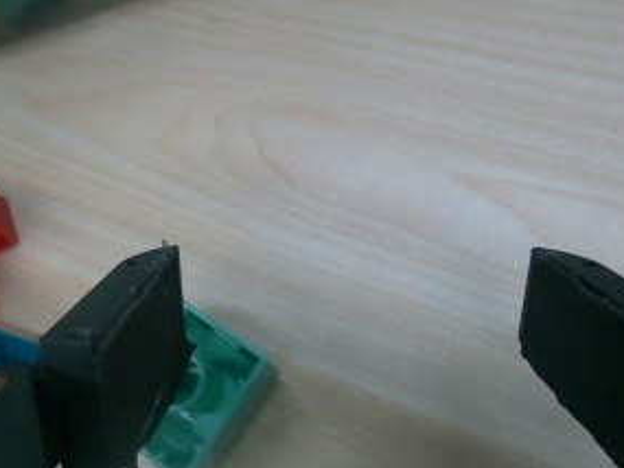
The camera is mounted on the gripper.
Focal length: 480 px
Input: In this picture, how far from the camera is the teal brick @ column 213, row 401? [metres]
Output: About 0.117 metres.
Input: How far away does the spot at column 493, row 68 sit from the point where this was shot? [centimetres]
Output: About 16.1 centimetres.
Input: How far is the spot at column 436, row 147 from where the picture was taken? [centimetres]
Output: About 15.1 centimetres.
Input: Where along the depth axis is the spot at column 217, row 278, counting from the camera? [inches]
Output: About 5.5 inches.
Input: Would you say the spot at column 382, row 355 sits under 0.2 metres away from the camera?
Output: Yes.
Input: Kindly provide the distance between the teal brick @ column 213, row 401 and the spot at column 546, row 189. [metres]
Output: About 0.111 metres.
